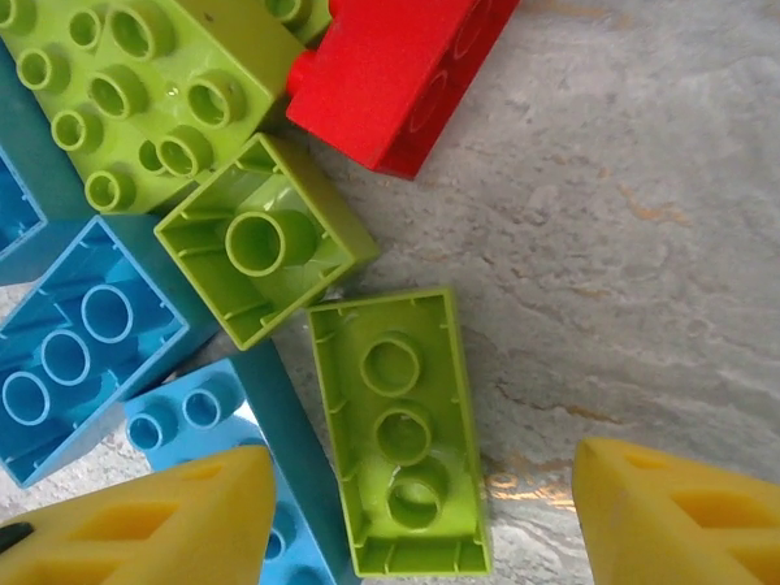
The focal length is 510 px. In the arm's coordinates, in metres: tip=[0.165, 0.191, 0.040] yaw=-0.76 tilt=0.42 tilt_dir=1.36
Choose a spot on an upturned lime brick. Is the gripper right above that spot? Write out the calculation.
Upturned lime brick: pixel (403, 449)
Spot straight below the gripper: (444, 423)
Gap right in the picture ≈ -0.009 m
Gap up in the picture ≈ -0.006 m
Picture right, in the arm's axes = (cos(yaw), sin(yaw)) = (cos(-0.76), sin(-0.76)) = (0.725, -0.689)
Picture up, in the arm's axes = (-sin(yaw), cos(yaw)) = (0.689, 0.725)
Move = gap right · picture right + gap up · picture up = -0.009 · (0.725, -0.689) + (-0.006) · (0.689, 0.725) = (-0.011, 0.002) m
Target = tip + move = (0.165, 0.191) + (-0.011, 0.002) = (0.154, 0.193) m
Length of the move = √((-0.011)² + 0.002²) = 0.011 m
Lined up (within 0.02 m)? 0.011 < 0.02, so yes
